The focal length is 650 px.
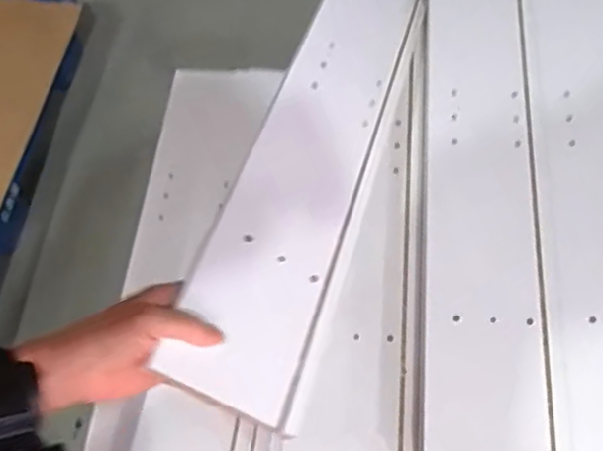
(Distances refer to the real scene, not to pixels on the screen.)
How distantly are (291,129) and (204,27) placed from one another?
1.34 m

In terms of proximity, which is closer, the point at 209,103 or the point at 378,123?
the point at 378,123

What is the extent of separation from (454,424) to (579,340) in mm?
134

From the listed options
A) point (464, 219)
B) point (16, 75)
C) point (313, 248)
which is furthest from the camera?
point (16, 75)

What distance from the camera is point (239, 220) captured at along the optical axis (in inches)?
20.16

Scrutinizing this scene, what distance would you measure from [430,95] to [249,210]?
0.894 ft

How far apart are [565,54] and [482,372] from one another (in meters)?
0.37

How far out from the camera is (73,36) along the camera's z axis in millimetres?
1519

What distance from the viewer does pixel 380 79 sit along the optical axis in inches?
26.78

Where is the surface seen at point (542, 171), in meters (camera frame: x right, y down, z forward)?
(0.239, -0.054, 0.619)

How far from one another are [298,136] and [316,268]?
12.3 centimetres

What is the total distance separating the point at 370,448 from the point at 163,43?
147.7 centimetres

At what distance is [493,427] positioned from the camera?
515 mm

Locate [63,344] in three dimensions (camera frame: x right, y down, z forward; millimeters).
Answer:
(-146, 74, 421)

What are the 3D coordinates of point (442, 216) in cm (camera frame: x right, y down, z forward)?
(13.5, -0.9, 60.8)

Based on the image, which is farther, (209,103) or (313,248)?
(209,103)

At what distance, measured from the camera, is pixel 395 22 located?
72.6 centimetres

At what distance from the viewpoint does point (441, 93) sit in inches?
26.63

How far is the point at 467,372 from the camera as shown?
1.776ft

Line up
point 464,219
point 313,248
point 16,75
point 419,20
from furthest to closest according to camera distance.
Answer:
1. point 16,75
2. point 419,20
3. point 464,219
4. point 313,248

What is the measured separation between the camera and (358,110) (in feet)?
2.10

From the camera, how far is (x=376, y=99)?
0.66 metres

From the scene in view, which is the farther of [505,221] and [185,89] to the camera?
[185,89]
